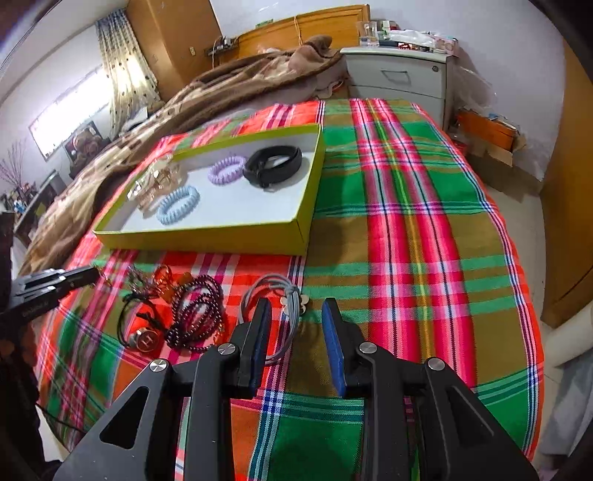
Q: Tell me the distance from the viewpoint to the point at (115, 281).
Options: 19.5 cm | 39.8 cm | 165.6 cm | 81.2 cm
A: 19.5 cm
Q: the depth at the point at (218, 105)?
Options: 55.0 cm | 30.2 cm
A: 55.0 cm
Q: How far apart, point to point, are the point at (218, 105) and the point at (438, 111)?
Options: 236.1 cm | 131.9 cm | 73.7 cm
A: 73.7 cm
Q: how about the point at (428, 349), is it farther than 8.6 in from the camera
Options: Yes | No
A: No
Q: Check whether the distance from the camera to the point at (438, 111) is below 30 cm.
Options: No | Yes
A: No
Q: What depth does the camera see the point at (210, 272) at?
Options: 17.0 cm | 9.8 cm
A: 17.0 cm
